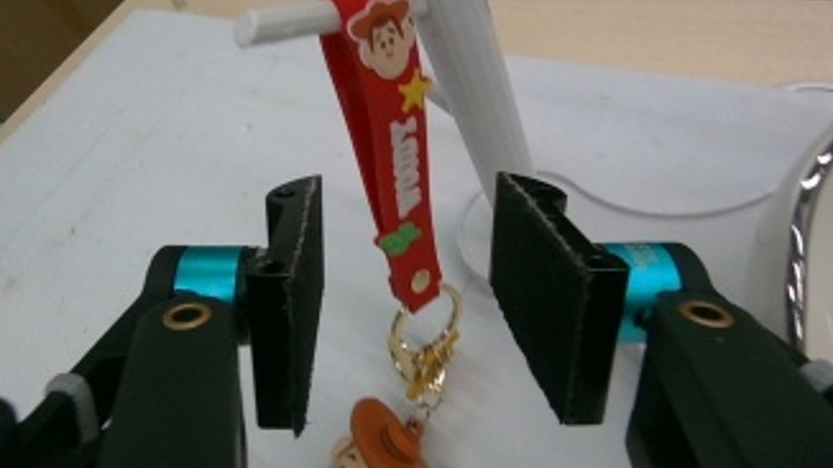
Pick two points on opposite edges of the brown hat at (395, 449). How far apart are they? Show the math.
Actual size ≈ 1.9 cm
Opposite edges: (366, 459), (417, 442)
Apparent size = √((417 - 366)² + (459 - 442)²) = 54 px
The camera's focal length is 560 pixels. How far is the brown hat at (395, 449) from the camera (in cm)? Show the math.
Distance = focal length × actual size / apparent size = 560 × 1.9 / 54 = 19.7 cm
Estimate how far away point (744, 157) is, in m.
0.220
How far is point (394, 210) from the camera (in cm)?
15.3
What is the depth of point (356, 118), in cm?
13.4
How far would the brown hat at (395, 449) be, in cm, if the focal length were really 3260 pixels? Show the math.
Distance = focal length × actual size / apparent size = 3260 × 1.9 / 54 = 114.7 cm
